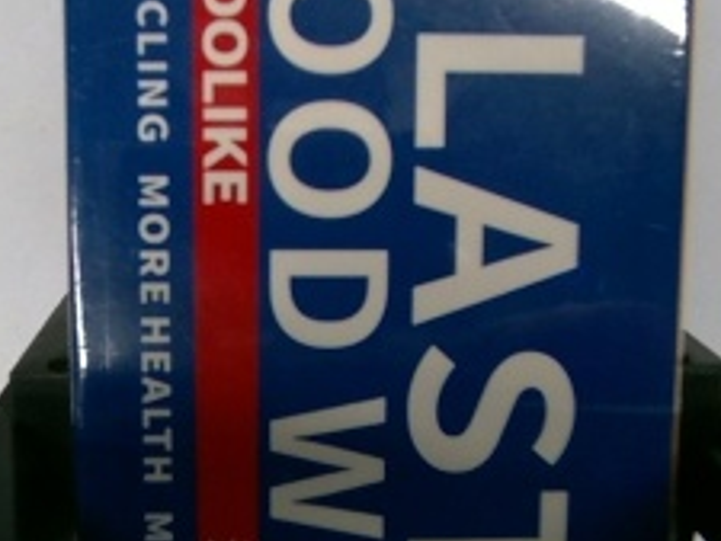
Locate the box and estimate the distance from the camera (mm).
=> (370, 187), 53 mm
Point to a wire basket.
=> I can't spot any wire basket.
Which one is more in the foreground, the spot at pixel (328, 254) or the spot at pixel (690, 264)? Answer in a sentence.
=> The spot at pixel (328, 254) is nearer the lens.
